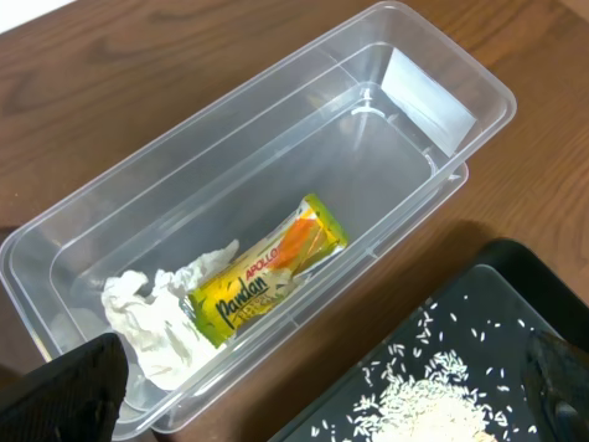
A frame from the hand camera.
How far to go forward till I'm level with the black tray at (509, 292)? 201 mm
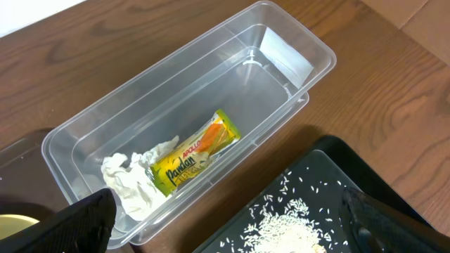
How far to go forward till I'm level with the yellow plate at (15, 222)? 119 mm
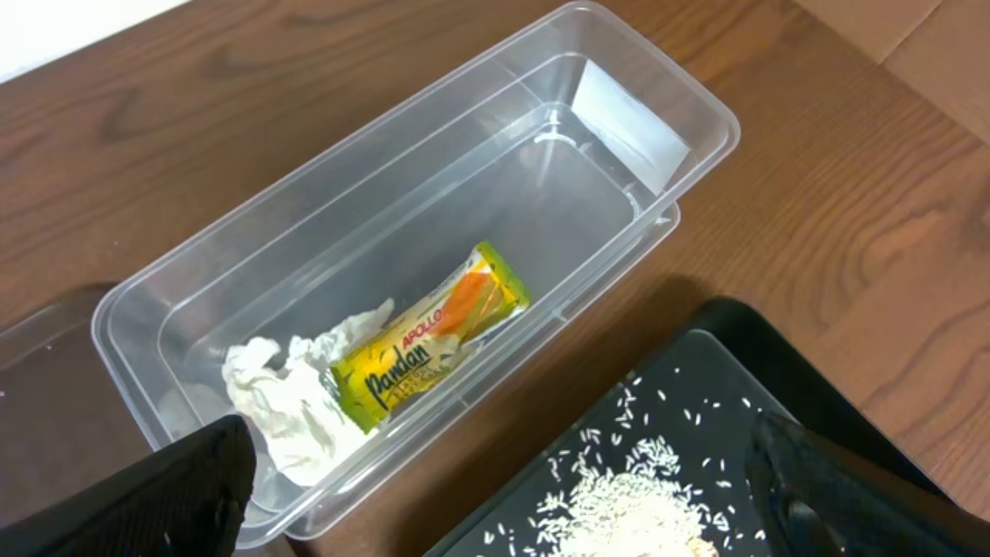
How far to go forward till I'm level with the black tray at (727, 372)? 198 mm
